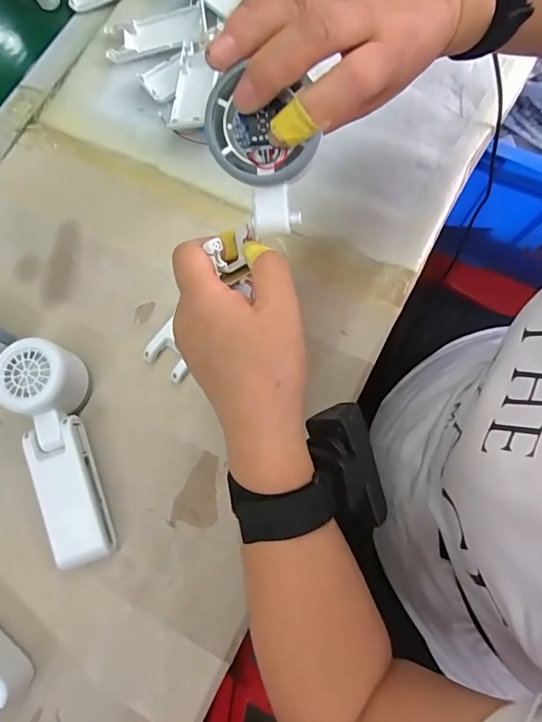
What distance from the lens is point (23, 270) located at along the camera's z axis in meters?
0.398

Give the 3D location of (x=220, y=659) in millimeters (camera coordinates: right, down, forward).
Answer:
(-36, 207, 326)

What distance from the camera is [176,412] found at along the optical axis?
1.226 ft

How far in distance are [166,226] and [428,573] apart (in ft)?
1.230

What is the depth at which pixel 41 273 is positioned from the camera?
15.69 inches

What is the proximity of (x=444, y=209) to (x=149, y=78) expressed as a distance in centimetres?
30.9

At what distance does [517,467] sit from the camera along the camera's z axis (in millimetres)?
231

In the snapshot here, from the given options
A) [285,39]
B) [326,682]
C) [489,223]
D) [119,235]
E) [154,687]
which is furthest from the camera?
[489,223]

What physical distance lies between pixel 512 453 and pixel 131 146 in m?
0.407

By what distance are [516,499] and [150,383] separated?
0.884 ft

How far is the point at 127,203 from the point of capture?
1.372 ft

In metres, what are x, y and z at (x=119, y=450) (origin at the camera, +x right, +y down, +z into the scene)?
(-0.124, 0.072, 0.370)

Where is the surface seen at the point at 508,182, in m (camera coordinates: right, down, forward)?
(0.266, -0.202, 0.524)

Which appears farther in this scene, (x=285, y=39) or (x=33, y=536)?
(x=33, y=536)

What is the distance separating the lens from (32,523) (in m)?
0.353

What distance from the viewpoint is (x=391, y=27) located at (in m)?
0.221

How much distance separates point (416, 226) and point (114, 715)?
0.441 m

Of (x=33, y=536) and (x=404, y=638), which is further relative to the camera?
(x=404, y=638)

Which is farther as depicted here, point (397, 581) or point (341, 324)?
point (397, 581)

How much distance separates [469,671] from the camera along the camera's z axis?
404 millimetres

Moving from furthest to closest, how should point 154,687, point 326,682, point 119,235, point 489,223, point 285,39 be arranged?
1. point 489,223
2. point 119,235
3. point 154,687
4. point 326,682
5. point 285,39

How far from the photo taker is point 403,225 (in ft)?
1.357

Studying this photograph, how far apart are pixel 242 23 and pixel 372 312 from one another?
242mm
